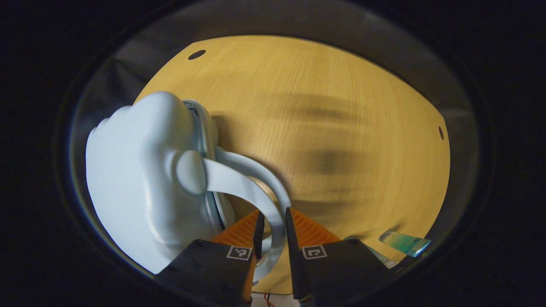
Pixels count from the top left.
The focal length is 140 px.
Input: I'd like the distance from the camera to the wooden table at pixel (324, 107).
Output: 0.185 m
Input: I'd like the distance from the camera to pixel (311, 126).
Output: 0.183 m
Input: I'd like the distance from the camera to pixel (346, 197).
Output: 0.173 m
Input: I'd like the distance from the camera to pixel (198, 94).
Output: 0.203 m
Input: I'd like the distance from the camera to pixel (234, 74).
Output: 0.202 m
Input: I'd like the distance from the camera to pixel (177, 186).
Output: 0.078 m
Input: How far away does pixel (296, 102) sit from the point where this was shot?
Output: 0.188 m
